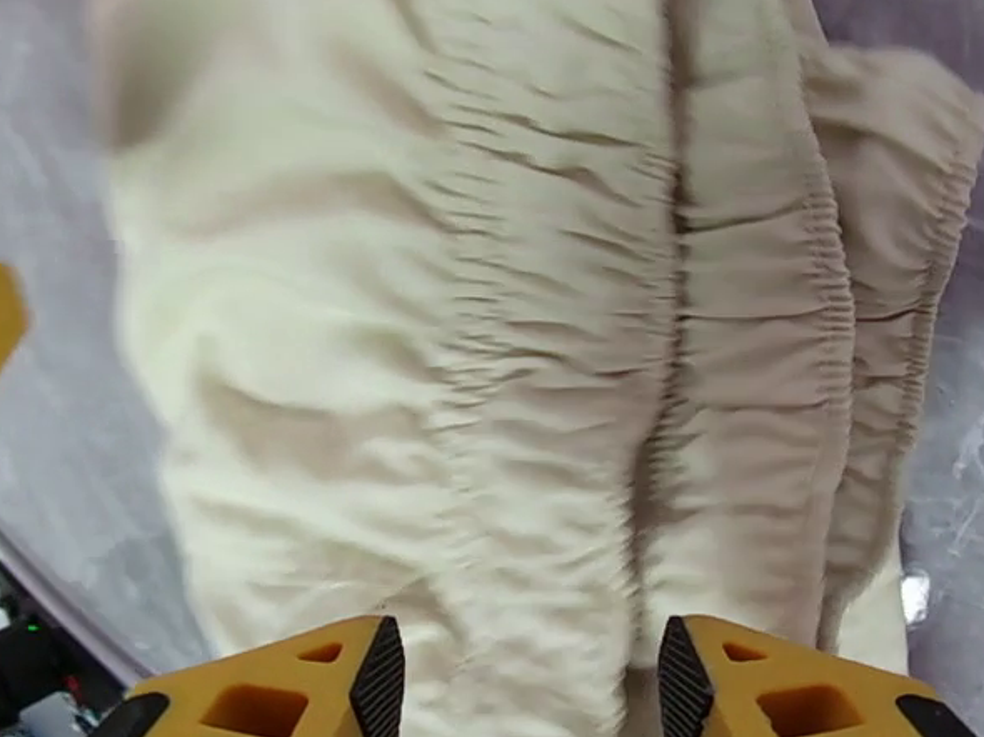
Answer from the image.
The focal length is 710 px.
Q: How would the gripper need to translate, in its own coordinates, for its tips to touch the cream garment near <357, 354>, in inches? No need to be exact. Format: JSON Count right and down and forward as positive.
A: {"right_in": -2, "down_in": 0, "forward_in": 3}
